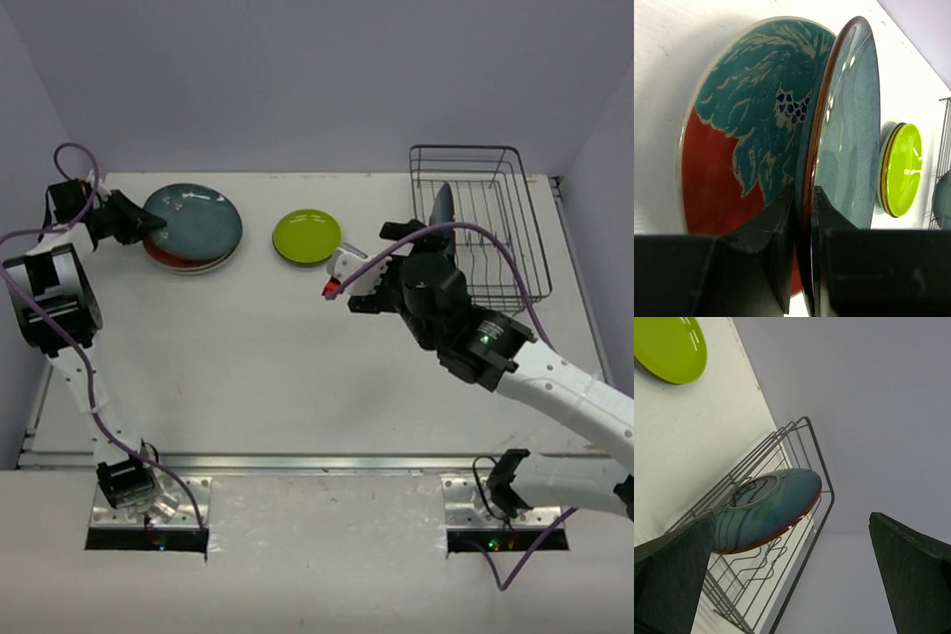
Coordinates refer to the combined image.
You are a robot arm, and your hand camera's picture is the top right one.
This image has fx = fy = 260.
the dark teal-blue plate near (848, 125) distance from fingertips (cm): 9.4
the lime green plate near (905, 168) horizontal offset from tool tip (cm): right 16.2
